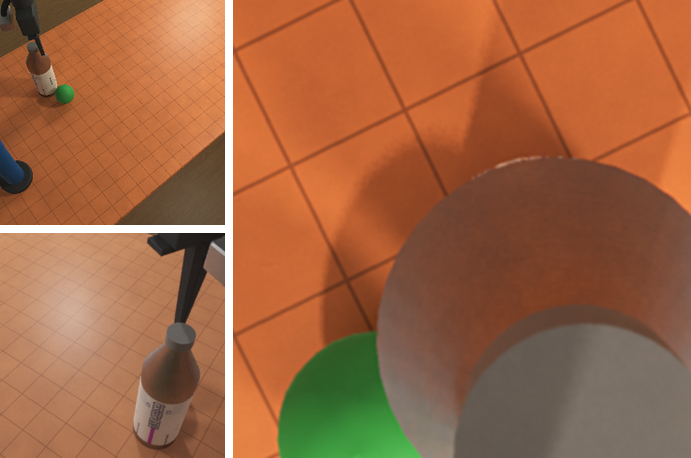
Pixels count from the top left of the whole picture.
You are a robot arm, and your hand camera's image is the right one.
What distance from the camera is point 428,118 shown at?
0.305 meters

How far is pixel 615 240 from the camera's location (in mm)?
137

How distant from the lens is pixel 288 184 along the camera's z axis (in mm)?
310

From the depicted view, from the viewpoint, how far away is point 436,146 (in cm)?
30.6

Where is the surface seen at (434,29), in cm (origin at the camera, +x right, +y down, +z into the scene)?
(-0.9, -7.0, 30.3)

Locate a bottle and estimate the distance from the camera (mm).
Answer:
(565, 382), 98 mm

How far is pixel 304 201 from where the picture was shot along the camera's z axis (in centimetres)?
31.0

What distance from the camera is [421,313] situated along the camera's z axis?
145mm

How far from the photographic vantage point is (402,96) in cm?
30.5

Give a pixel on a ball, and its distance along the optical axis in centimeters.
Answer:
(351, 443), 25.4 centimeters

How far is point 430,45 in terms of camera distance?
0.303 m
